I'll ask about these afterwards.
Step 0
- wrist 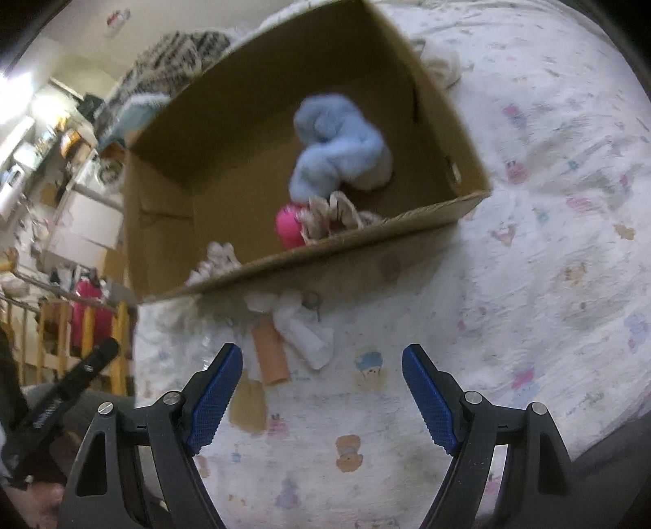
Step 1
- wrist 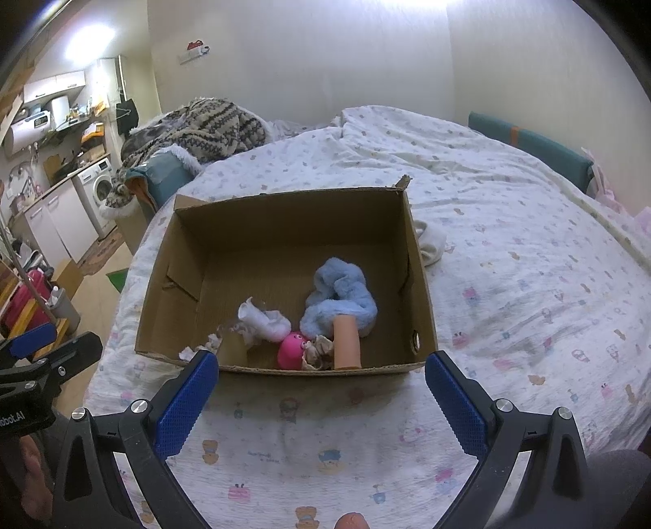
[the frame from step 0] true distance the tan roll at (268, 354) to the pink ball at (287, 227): 4 inches
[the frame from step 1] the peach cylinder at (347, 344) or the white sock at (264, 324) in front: the peach cylinder
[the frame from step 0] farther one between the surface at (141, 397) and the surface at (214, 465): the surface at (141, 397)
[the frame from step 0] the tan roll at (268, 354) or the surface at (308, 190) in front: the surface at (308, 190)
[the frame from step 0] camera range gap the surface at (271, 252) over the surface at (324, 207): 3 inches
